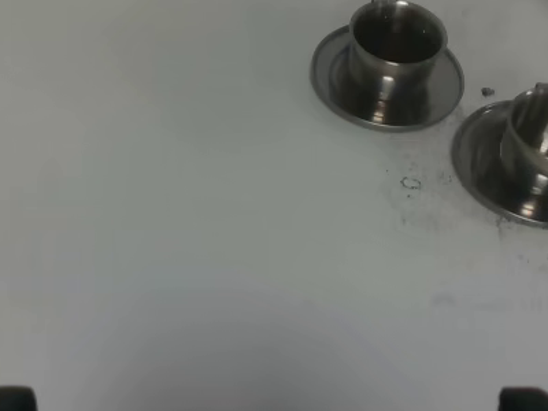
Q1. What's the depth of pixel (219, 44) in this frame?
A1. 53.5 centimetres from the camera.

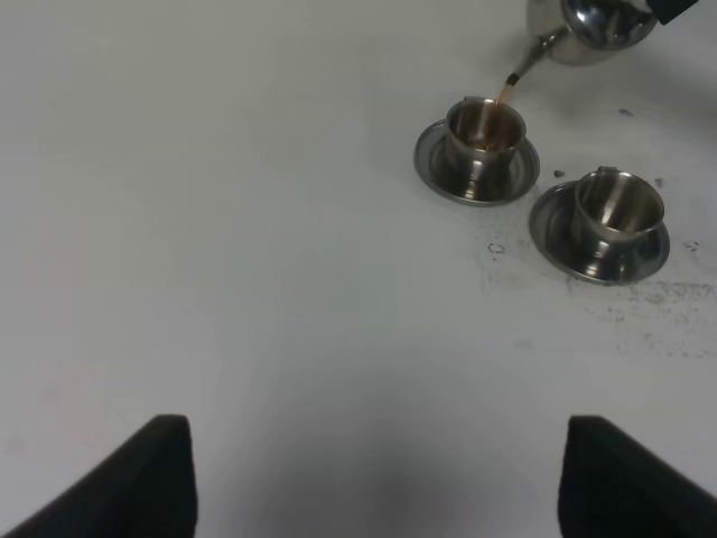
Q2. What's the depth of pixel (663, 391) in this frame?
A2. 40.8 centimetres from the camera.

